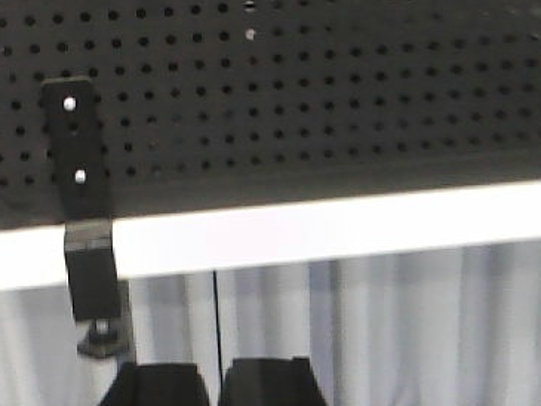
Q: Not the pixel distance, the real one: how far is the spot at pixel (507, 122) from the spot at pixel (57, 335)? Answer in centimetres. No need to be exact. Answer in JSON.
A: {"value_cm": 100}
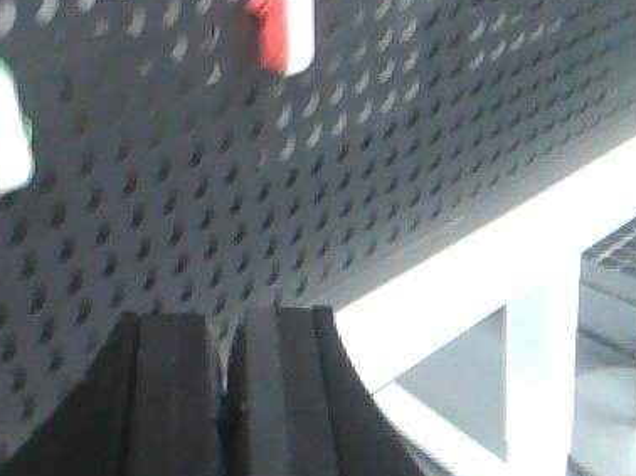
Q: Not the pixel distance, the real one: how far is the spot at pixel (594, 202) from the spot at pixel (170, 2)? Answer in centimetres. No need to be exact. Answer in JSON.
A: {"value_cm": 32}
